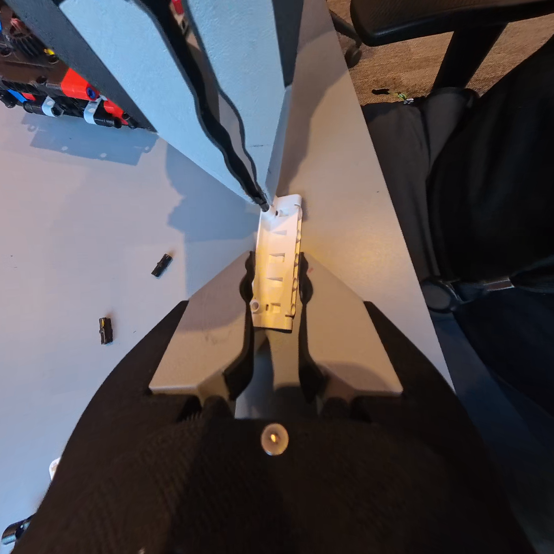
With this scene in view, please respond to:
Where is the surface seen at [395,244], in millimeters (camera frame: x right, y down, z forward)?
(79, -22, 155)

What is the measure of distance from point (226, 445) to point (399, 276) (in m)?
0.140

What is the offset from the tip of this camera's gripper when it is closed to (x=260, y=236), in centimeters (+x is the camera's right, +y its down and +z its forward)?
(-1.1, -1.2, 0.0)

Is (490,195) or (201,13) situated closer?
(201,13)

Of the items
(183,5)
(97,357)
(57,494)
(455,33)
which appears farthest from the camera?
(455,33)

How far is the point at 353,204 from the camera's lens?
16.3 centimetres

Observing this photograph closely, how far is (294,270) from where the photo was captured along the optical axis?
146 mm

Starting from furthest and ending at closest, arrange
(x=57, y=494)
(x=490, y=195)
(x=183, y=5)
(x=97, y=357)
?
1. (x=490, y=195)
2. (x=97, y=357)
3. (x=183, y=5)
4. (x=57, y=494)

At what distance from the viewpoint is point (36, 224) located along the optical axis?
166 millimetres

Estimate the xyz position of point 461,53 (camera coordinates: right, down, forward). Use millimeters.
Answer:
(229, -277, 289)

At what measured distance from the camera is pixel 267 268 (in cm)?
14.9

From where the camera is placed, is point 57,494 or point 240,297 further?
point 240,297

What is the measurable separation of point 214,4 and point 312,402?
171 mm

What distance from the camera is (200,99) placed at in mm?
97

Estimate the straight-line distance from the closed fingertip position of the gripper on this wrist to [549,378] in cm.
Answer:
22.7

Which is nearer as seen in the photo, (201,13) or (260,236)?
(201,13)

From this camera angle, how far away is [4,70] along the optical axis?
13.7cm

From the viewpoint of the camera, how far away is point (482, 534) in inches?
1.52

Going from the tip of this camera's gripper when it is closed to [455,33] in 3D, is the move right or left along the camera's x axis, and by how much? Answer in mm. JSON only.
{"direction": "right", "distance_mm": 213}

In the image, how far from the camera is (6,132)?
0.610ft

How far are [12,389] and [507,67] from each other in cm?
179.9

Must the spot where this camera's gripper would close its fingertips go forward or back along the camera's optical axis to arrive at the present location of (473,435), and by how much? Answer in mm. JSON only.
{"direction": "back", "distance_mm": 98}

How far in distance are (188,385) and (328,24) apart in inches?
11.59

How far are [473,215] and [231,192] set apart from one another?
0.628ft

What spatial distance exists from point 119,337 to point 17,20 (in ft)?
0.615

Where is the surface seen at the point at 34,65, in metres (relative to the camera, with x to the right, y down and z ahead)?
(-0.144, -0.125, 0.138)

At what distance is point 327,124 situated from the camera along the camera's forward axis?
0.588 feet
